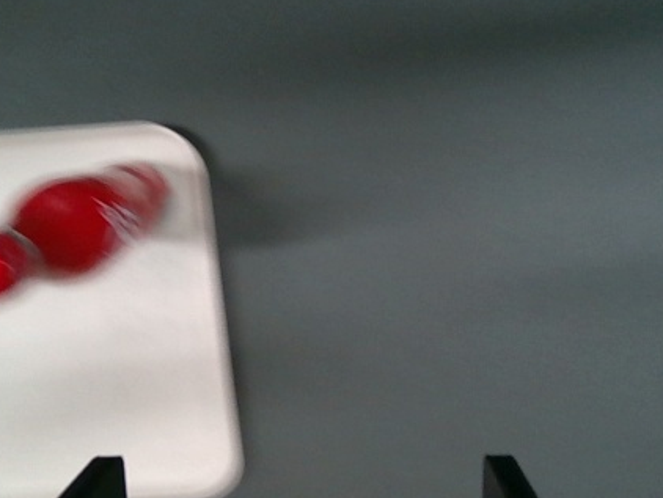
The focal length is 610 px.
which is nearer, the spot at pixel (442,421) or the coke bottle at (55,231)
The coke bottle at (55,231), I think.
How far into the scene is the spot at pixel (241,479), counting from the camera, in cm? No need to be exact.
44 cm from the camera.
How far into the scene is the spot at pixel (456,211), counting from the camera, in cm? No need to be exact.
Maybe 40 cm.
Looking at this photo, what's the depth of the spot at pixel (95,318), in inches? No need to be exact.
It's roughly 16 in from the lens.
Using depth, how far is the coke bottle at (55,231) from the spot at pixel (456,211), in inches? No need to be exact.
Estimated: 10 in.
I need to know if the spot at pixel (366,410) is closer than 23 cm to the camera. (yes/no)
no
